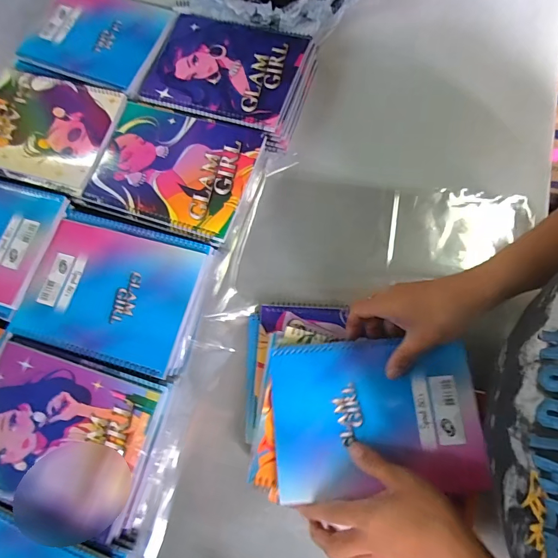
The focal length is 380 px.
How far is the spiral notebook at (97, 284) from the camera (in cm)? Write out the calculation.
Endpoints: (36, 271), (188, 316)
True span ≈ 18.5 cm
Span in pixels = sqrt((188 - 36)^2 + (316 - 271)^2) = 159 px
Depth = focal length * true span / span in pixels = 380 * 18.5 / 159 = 44.2 cm
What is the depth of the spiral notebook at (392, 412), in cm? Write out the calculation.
Endpoints: (273, 424), (481, 424)
True span ≈ 20.4 cm
Span in pixels = 481 - 273 = 208 px
Depth = focal length * true span / span in pixels = 380 * 20.4 / 208 = 37.3 cm
